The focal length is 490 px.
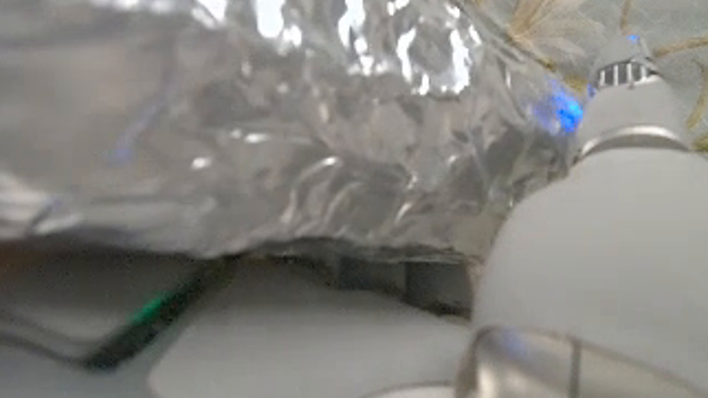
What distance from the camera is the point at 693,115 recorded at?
1.355 feet

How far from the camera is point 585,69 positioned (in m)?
0.483

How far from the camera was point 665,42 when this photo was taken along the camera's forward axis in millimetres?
436

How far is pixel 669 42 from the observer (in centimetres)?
43.3

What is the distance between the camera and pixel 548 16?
0.519 meters

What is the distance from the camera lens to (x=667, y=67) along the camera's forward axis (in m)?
0.432

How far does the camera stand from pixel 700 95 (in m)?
0.412

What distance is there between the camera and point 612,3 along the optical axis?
47.4 centimetres
